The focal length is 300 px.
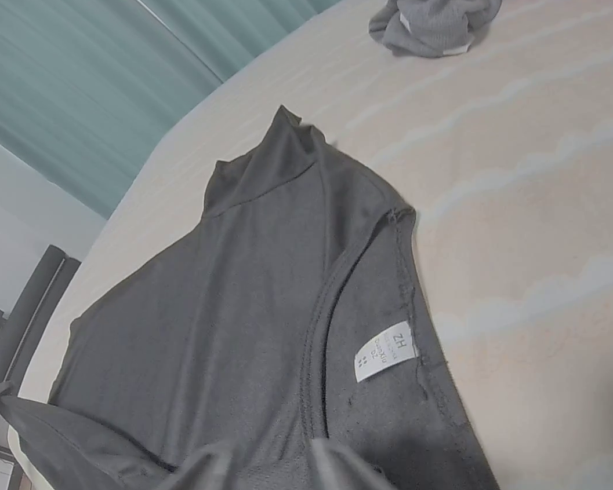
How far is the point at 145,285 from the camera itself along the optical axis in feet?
1.182

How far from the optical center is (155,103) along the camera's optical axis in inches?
63.66

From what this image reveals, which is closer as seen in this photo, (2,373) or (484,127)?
(484,127)

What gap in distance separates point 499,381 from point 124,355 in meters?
0.351

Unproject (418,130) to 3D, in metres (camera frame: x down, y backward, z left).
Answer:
(-0.091, -0.229, -0.089)

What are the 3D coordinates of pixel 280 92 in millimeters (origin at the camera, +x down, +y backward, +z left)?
(-282, -532, 43)

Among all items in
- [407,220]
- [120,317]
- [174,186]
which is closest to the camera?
[407,220]

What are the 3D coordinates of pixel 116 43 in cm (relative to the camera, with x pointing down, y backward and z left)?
(-116.1, -131.7, 99.9)

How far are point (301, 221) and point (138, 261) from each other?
0.349 m

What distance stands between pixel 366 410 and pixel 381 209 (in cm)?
11.5

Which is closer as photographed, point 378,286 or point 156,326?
point 378,286

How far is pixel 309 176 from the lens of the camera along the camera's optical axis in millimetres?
268

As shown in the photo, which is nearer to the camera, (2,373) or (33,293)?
(2,373)

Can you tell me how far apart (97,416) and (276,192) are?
0.308 m

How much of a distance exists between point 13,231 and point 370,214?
8.411ft

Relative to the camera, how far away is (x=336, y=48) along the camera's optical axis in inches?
20.22

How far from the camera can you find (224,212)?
0.322 meters

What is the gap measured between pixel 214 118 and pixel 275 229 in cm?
69.4

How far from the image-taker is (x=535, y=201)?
14.0 centimetres

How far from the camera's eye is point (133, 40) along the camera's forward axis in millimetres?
1318

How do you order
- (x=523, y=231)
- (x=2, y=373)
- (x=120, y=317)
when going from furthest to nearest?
(x=2, y=373) → (x=120, y=317) → (x=523, y=231)

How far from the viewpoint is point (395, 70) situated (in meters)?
0.316

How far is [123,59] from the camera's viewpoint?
139.4cm
